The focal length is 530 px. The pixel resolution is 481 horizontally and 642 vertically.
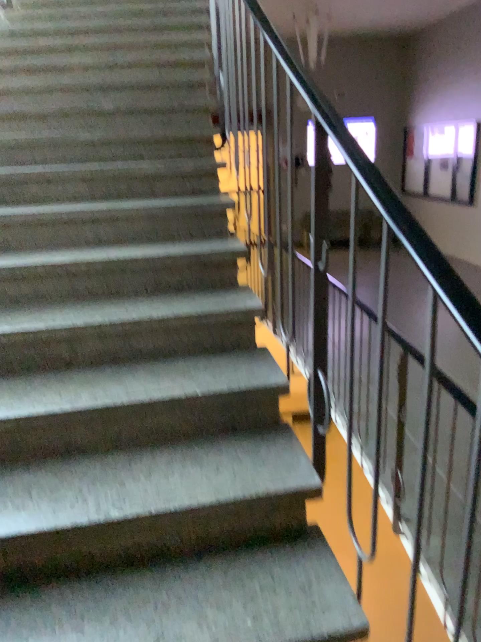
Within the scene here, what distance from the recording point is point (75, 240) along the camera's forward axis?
2.29 metres

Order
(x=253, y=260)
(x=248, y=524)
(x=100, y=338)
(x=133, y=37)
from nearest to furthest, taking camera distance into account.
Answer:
(x=248, y=524) → (x=100, y=338) → (x=253, y=260) → (x=133, y=37)

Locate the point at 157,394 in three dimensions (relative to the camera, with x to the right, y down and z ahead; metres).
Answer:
(-0.25, 0.24, 1.62)

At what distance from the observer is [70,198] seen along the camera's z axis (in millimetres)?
2482

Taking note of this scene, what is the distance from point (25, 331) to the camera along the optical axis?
68.2 inches

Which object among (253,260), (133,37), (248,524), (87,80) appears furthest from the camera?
(133,37)

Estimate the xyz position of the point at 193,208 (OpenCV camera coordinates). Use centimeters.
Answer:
(-22, -50, 253)

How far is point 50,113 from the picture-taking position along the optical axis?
300 cm

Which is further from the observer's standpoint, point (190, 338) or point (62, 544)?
point (190, 338)

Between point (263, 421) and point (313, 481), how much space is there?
288 mm

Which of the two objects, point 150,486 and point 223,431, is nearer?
point 150,486

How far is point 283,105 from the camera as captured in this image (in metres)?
1.51

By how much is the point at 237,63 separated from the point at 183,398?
1.26 meters

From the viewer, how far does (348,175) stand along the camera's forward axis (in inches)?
45.1

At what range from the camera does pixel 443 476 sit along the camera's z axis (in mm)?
2066

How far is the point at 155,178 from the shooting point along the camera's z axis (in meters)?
2.65

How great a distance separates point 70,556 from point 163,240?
1418 mm

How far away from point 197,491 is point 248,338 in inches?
25.4

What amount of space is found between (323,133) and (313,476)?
90 cm

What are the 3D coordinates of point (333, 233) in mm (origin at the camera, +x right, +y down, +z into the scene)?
(225, -193, 1273)

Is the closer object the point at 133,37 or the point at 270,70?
the point at 270,70

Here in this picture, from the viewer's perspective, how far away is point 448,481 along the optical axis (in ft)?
6.62

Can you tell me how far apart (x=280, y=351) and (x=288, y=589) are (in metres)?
0.72
